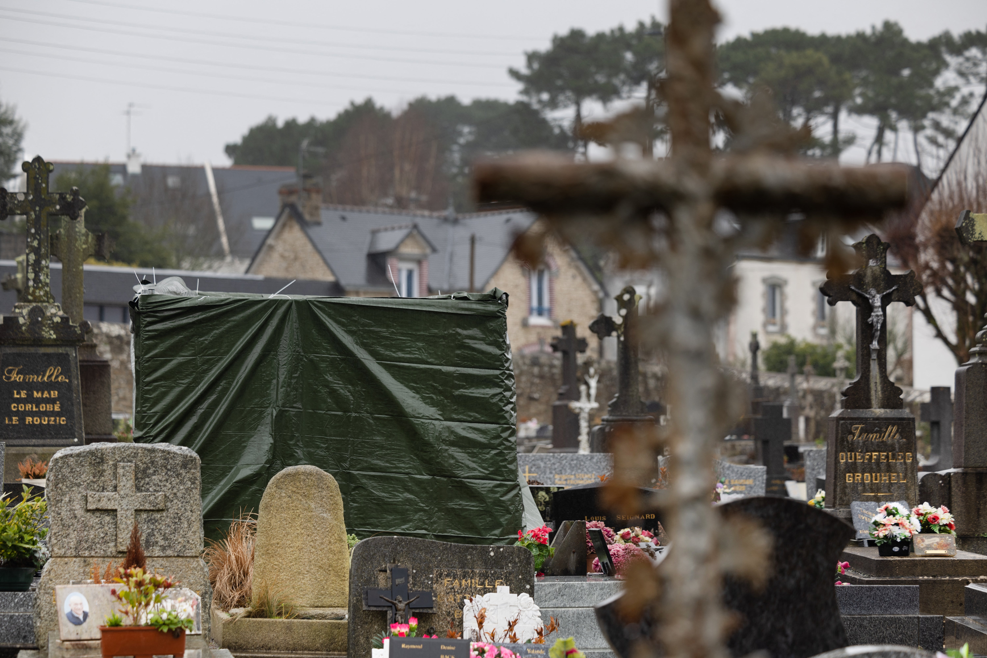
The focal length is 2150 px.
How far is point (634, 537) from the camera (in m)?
17.469
